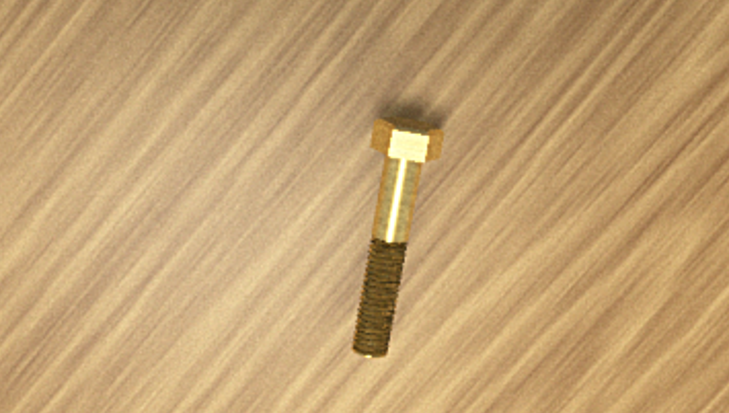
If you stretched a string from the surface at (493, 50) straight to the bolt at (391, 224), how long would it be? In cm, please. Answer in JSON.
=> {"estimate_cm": 4.2}
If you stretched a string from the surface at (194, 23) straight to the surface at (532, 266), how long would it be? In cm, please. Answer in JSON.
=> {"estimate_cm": 8.6}
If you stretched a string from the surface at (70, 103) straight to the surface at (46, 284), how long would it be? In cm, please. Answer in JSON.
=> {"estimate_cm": 3.8}
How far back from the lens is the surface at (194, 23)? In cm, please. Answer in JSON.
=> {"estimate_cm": 24.6}
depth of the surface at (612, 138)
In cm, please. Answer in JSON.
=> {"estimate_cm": 25.2}
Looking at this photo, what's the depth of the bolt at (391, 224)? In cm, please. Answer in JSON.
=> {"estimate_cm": 24.6}
